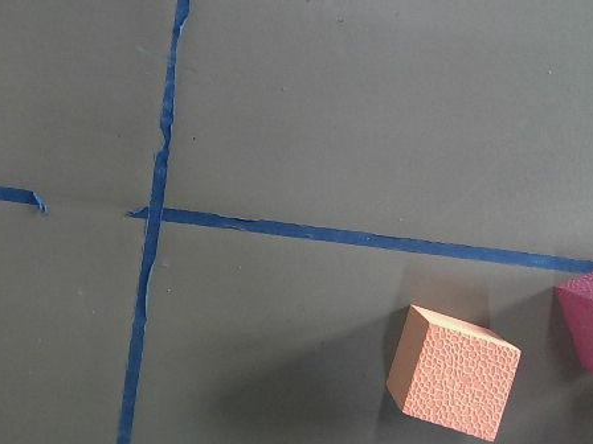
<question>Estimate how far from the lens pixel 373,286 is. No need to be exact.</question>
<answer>Roughly 17 inches from the viewpoint.</answer>
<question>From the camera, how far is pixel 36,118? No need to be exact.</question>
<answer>That's 17 inches.</answer>
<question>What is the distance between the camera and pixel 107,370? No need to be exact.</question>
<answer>Roughly 18 inches from the viewpoint.</answer>
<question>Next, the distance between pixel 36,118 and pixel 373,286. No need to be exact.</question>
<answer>It's about 11 inches.</answer>
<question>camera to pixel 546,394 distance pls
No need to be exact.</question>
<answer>Maybe 18 inches.</answer>
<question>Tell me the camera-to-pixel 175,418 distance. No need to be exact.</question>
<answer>Close to 18 inches.</answer>
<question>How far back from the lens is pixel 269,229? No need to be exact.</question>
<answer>Looks like 17 inches.</answer>
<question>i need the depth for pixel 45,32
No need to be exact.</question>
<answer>I'd estimate 17 inches.</answer>
